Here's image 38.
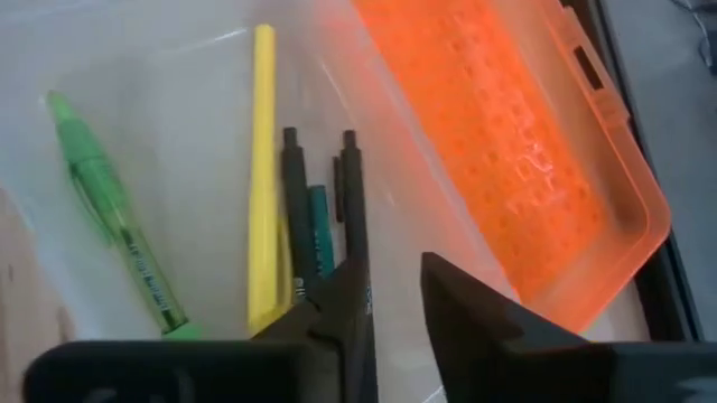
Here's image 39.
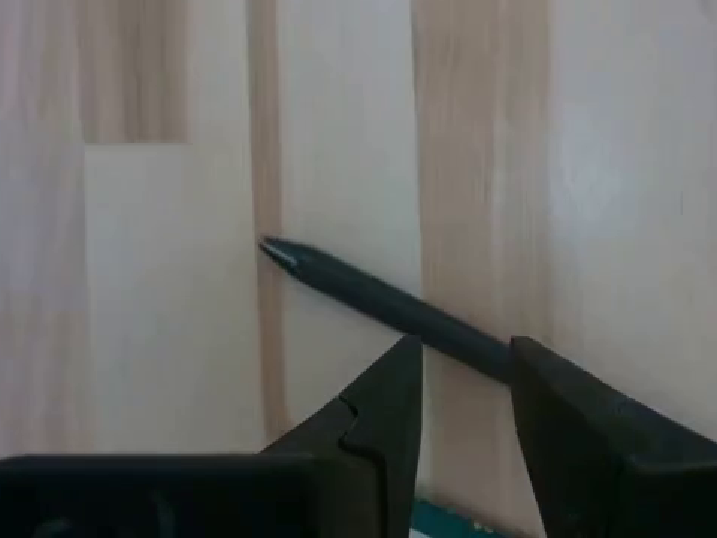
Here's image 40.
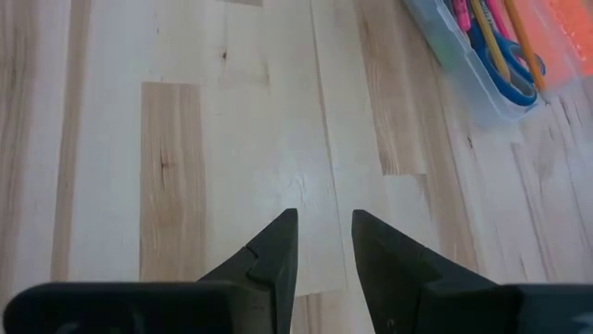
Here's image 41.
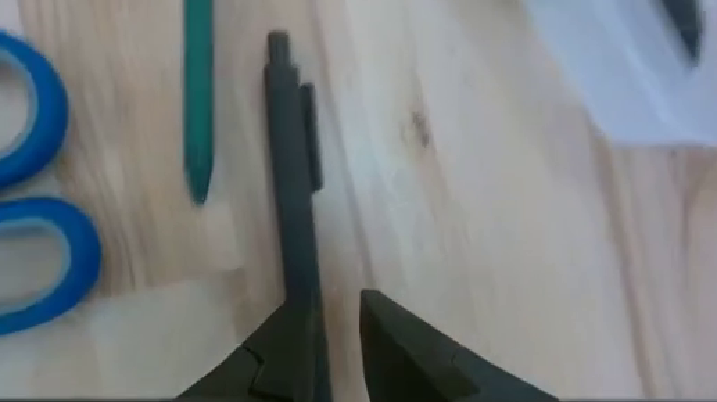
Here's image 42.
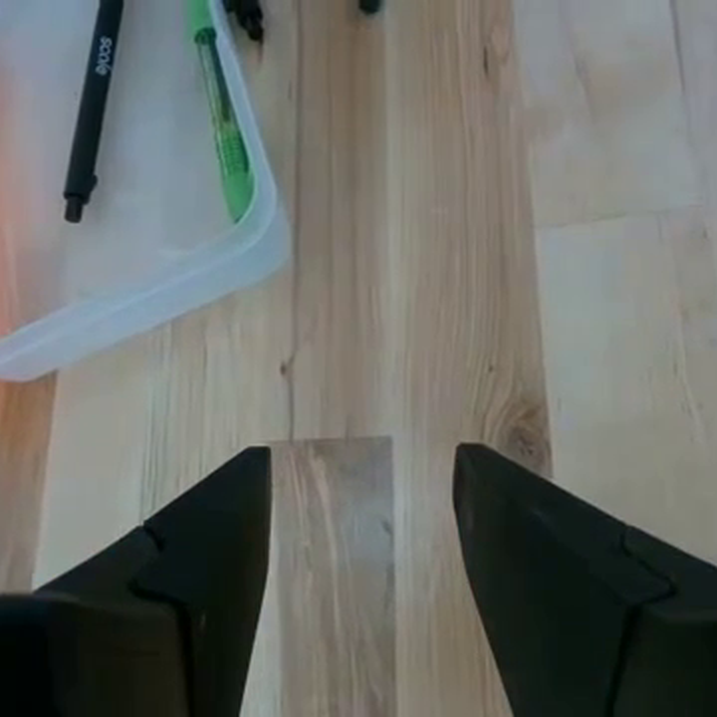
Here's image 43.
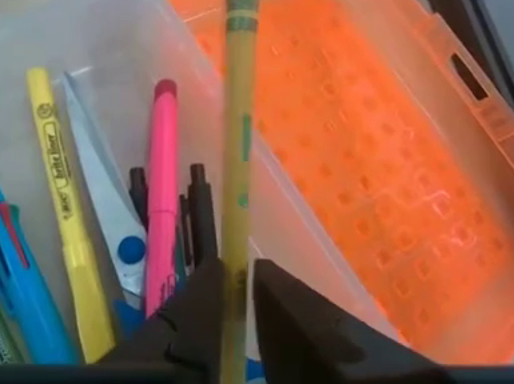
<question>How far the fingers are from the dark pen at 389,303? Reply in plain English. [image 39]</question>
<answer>From the end effector fingertips to the dark pen at 389,303 it is 28 millimeters.</answer>
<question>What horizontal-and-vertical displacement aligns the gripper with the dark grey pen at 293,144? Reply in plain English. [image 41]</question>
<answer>Depth aside, aligning with the dark grey pen at 293,144 needs a move of 11 millimeters to the left and 34 millimeters up.</answer>
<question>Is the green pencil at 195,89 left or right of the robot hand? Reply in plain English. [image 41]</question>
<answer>The green pencil at 195,89 is positioned to the gripper's left.</answer>
